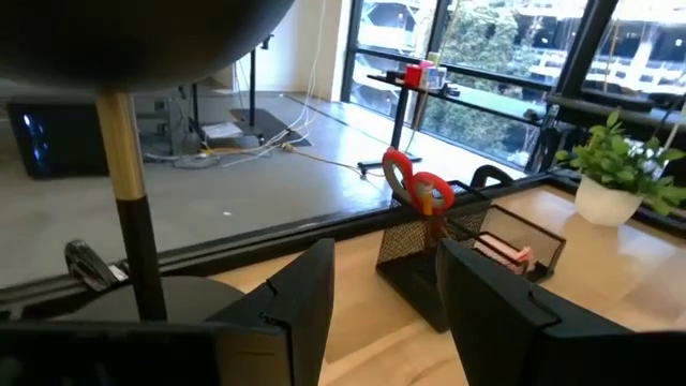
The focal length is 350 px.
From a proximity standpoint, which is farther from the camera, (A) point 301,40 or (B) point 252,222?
(A) point 301,40

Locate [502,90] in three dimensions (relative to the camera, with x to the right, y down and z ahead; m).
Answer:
(1.496, -1.022, 3.309)

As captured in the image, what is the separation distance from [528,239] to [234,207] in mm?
1907

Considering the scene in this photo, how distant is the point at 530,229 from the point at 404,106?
102.22 inches

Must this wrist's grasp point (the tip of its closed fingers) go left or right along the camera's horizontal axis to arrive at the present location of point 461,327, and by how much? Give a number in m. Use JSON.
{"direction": "right", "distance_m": 0.018}

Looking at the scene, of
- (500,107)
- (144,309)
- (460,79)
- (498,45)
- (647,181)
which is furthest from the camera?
(460,79)

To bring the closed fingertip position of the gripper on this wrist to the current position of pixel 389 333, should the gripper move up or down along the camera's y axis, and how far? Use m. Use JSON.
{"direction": "down", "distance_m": 0.104}

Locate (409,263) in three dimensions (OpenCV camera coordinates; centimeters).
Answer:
(7.1, 7.4, 38.8)

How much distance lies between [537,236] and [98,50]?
467 mm

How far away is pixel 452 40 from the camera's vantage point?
3602 millimetres

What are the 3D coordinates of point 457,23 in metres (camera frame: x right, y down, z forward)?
(1.139, -1.787, 3.537)

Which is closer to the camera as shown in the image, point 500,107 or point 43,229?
point 43,229

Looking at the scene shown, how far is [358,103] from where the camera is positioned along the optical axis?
4.817m

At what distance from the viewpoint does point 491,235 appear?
0.474 metres

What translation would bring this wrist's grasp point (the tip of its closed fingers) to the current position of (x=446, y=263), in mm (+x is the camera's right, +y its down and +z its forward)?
(17, -1, -16)

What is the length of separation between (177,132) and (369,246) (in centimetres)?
292.4

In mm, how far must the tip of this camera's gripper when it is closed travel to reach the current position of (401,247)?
272

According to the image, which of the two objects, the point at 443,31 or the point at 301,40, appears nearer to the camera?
the point at 443,31

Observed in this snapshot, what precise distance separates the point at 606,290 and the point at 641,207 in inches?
13.86

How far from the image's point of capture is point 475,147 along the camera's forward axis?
3578 millimetres

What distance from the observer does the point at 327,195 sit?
2.444 m

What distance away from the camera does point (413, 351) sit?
11.70 inches

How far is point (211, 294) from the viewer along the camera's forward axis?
29.3 centimetres

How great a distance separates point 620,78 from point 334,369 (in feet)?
5.846

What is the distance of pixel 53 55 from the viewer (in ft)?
0.361

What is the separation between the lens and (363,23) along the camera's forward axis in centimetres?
448.4

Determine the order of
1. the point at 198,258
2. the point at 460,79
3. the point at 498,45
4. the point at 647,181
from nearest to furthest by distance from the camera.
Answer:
the point at 198,258 → the point at 647,181 → the point at 498,45 → the point at 460,79
